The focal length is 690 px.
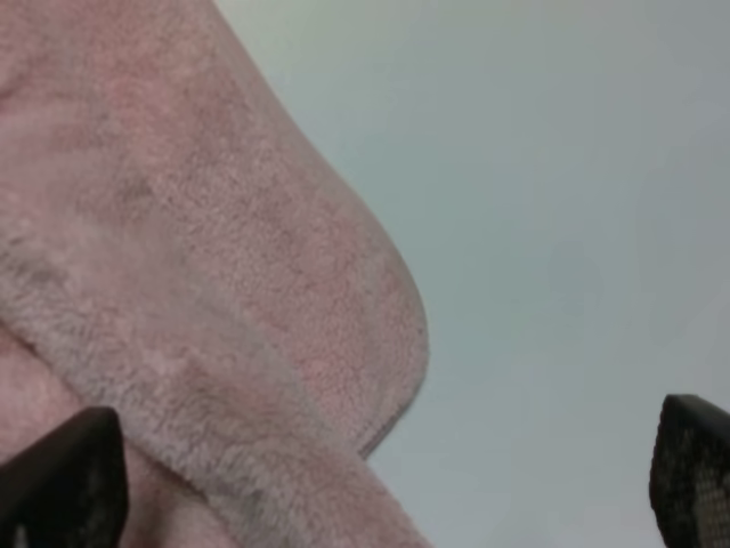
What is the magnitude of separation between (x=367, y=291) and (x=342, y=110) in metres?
0.06

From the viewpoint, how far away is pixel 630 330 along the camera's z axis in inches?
10.37

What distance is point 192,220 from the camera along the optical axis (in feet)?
0.63

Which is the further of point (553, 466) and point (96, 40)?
point (553, 466)

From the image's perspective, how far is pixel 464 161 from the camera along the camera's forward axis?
250 millimetres

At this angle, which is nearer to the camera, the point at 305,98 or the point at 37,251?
the point at 37,251

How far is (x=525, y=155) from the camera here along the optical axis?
0.26m

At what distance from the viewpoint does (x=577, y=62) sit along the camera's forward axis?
26.3 centimetres

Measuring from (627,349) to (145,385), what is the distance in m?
0.18

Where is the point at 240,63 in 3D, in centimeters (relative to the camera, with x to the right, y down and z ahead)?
(-3.8, -6.4, 20.7)

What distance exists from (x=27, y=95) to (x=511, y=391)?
0.586 feet

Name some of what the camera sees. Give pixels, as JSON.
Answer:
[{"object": "plush cloth", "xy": [170, 287]}]

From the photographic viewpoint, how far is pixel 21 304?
15.3cm

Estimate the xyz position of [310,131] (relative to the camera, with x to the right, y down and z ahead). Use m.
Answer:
(-0.018, -0.048, 0.229)

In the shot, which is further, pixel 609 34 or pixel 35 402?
pixel 609 34

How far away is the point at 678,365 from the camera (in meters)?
0.27

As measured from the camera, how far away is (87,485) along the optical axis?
97 mm

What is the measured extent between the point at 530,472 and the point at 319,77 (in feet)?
0.52
